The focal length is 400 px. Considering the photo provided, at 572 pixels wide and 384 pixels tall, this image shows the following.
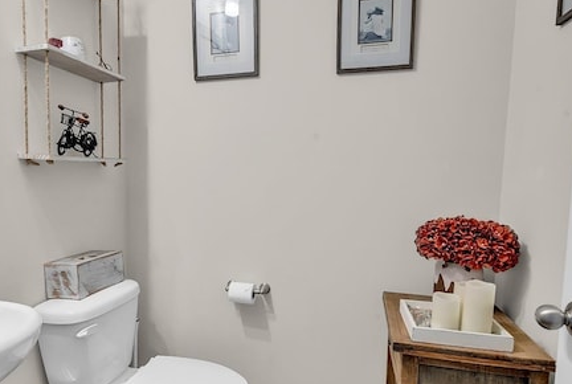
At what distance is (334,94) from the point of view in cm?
167

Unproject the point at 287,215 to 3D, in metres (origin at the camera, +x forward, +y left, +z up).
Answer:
(1.72, 0.00, -0.10)

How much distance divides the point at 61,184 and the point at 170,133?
0.54 metres

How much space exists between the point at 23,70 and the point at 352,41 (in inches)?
47.0

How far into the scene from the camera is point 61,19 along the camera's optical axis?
4.83ft

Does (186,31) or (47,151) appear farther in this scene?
(186,31)

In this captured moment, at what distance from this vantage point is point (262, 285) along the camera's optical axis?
5.68 ft

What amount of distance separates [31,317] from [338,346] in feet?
3.92

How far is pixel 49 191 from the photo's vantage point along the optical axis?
141 cm

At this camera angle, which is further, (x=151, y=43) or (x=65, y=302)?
(x=151, y=43)

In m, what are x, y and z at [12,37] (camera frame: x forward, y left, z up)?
(1.26, 0.88, 0.49)

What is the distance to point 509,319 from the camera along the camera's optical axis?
130 cm

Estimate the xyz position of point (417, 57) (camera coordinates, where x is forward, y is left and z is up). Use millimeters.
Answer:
(1599, -497, 508)

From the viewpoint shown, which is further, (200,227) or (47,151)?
(200,227)

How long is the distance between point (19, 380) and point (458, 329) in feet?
4.54

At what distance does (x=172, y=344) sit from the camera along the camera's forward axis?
1855 millimetres

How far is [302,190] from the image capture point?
5.60ft

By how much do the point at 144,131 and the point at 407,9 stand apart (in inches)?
47.7

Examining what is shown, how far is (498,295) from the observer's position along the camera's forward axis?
148 cm

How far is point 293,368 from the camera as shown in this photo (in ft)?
5.70

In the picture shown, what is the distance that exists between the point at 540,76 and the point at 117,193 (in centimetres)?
167
